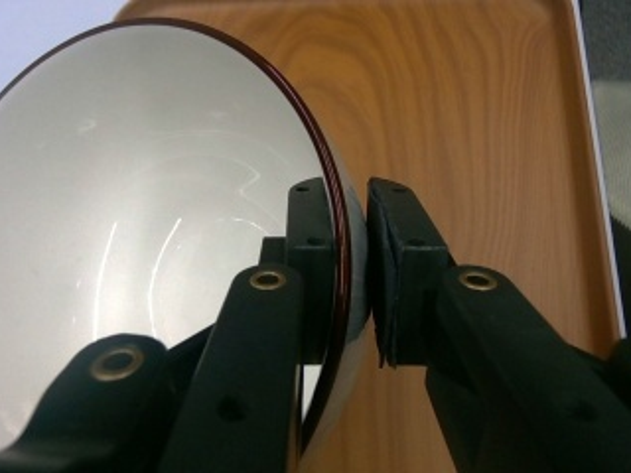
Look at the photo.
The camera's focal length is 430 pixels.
Pixel (326, 339) has a depth from the camera of 3.2 in.
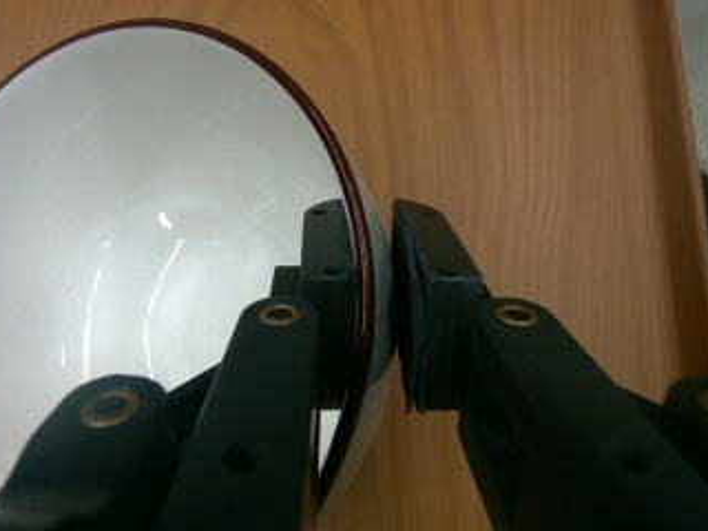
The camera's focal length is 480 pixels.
Pixel (397, 459) has a depth from the camera of 5.5 in.
